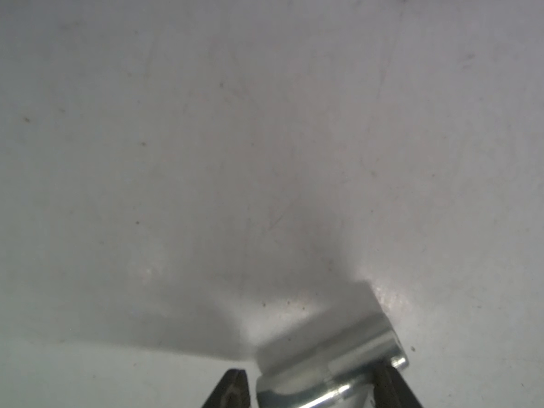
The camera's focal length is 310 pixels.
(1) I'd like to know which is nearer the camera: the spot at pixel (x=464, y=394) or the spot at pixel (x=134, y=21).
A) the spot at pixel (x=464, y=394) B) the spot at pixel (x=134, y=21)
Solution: B)
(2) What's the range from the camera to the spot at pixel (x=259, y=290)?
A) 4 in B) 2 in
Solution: A)
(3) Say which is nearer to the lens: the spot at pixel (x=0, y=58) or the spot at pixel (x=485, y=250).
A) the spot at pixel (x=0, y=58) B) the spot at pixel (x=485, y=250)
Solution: A)
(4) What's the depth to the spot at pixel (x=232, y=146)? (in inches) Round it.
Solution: 3 in
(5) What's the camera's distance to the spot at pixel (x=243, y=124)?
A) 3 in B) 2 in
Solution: A)
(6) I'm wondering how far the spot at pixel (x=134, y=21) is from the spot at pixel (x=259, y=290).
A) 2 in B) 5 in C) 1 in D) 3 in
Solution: D)
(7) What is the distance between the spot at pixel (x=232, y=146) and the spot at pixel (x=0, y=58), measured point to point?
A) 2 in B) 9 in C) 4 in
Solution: A)
